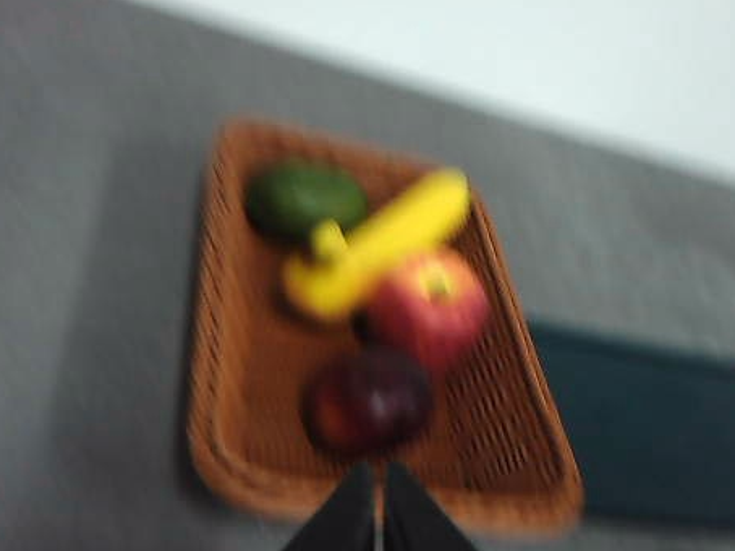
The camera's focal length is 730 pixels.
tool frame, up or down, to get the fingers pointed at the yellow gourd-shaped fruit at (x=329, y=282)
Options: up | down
down
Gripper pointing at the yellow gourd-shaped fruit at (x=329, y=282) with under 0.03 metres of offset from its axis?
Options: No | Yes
No
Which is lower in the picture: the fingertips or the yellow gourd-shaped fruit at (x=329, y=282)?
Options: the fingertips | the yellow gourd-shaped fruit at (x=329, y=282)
the fingertips
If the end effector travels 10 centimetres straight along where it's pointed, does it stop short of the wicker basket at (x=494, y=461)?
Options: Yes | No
Yes
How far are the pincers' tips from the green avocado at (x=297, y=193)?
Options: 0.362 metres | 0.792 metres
0.362 metres
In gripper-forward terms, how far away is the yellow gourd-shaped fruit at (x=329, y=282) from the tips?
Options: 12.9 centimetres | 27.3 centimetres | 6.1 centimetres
27.3 centimetres
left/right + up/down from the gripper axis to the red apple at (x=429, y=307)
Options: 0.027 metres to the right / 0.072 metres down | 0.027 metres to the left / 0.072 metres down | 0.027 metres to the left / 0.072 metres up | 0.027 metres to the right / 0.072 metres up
0.027 metres to the right / 0.072 metres down
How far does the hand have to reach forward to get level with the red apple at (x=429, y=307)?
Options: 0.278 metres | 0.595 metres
0.278 metres
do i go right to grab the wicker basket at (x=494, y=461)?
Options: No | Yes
Yes
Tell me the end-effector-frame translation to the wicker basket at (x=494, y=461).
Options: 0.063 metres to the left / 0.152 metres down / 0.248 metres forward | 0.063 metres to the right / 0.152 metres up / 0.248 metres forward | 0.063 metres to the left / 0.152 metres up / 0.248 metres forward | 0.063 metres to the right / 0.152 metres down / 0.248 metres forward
0.063 metres to the right / 0.152 metres down / 0.248 metres forward
